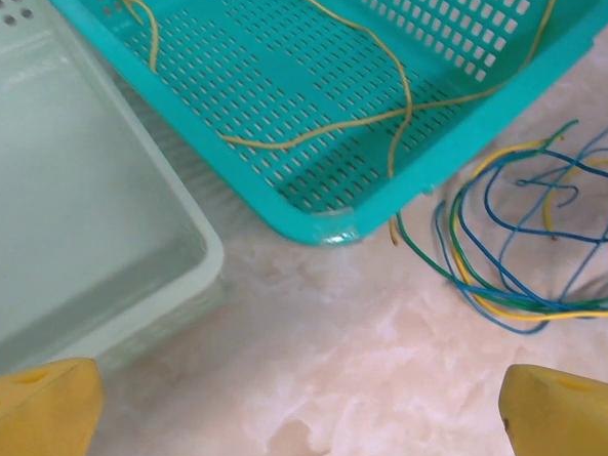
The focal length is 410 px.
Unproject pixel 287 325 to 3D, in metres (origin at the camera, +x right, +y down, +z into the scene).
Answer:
(-0.010, 0.062, 0.254)

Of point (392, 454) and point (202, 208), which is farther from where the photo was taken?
point (202, 208)

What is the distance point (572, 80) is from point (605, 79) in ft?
0.09

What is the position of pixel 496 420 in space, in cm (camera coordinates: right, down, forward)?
(11.2, 11.2, 23.1)

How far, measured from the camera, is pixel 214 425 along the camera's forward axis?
0.23 m

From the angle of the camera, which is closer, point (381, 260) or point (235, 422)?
point (235, 422)

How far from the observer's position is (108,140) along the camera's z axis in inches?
12.26

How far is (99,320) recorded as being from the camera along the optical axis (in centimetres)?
25.1

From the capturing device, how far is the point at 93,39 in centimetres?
21.5

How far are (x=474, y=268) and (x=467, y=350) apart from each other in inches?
2.20

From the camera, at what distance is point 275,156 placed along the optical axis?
12.15 inches

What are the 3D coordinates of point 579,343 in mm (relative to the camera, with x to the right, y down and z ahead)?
(172, 72, 251)

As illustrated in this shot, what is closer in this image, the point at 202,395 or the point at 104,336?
the point at 104,336

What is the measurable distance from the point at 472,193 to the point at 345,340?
146mm

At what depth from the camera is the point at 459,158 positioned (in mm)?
187

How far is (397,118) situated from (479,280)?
140mm

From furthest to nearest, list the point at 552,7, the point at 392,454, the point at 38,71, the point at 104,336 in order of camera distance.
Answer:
1. the point at 38,71
2. the point at 552,7
3. the point at 392,454
4. the point at 104,336

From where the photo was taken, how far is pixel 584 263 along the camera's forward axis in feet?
0.90

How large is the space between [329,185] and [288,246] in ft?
0.18

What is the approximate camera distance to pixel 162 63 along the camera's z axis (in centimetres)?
34.6

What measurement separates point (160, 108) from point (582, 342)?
0.28 m

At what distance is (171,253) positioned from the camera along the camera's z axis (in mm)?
271

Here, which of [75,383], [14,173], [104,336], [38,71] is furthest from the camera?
[38,71]
